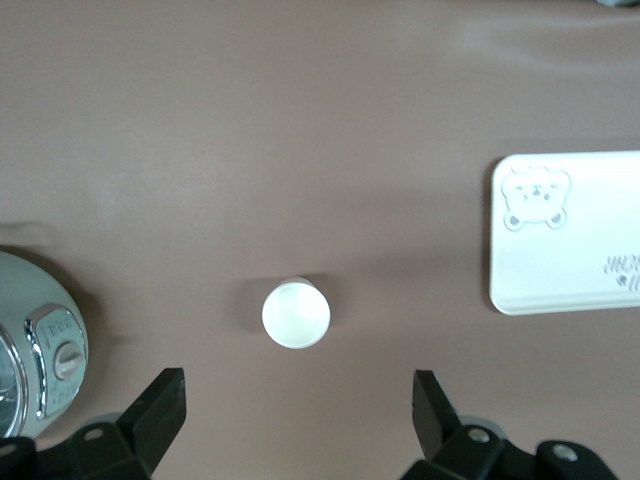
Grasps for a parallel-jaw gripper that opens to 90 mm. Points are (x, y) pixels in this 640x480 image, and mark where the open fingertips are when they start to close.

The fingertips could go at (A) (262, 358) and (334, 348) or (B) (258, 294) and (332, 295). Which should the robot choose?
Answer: B

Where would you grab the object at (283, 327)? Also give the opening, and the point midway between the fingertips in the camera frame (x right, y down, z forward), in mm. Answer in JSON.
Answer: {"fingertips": [[258, 311], [332, 305]], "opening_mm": 90, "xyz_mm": [-33, 78, 472]}

